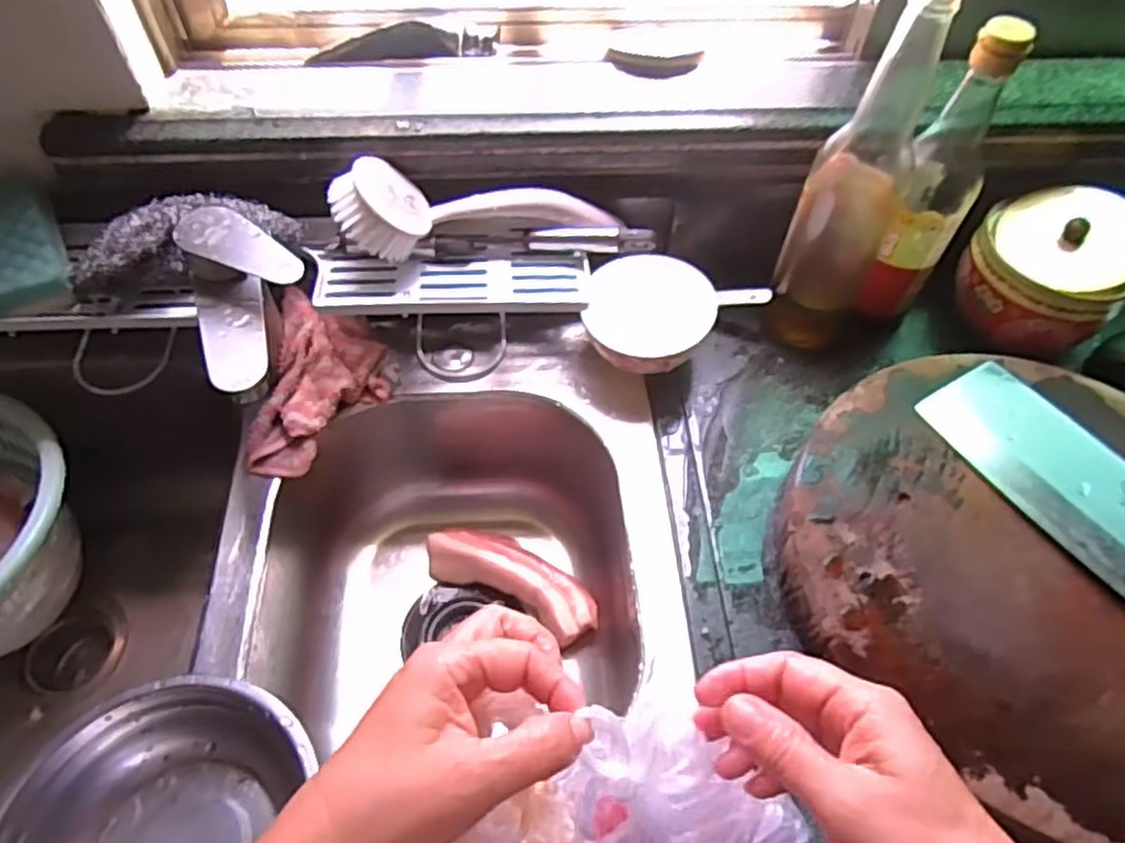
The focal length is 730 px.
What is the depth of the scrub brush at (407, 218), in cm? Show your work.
Edges: (339, 175), (618, 226)
Actual size across the line of sight ~ 21.9 cm
Size in pixels = sqrt((618 - 339)**2 + (226 - 175)**2) = 284 px
Depth = focal length * actual size / size in pixels = 730 * 21.9 / 284 = 56.3 cm
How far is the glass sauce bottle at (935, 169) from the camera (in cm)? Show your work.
Edges: (1005, 13), (891, 318)
Actual size across the line of sight ~ 24.5 cm
Size in pixels = sqrt((1005 - 891)**2 + (318 - 13)**2) = 326 px
Depth = focal length * actual size / size in pixels = 730 * 24.5 / 326 = 54.9 cm
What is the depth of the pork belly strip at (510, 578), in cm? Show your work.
Edges: (429, 536), (597, 624)
Actual size across the line of sight ~ 16.9 cm
Size in pixels = sqrt((597 - 429)**2 + (624 - 536)**2) = 190 px
Depth = focal length * actual size / size in pixels = 730 * 16.9 / 190 = 64.9 cm
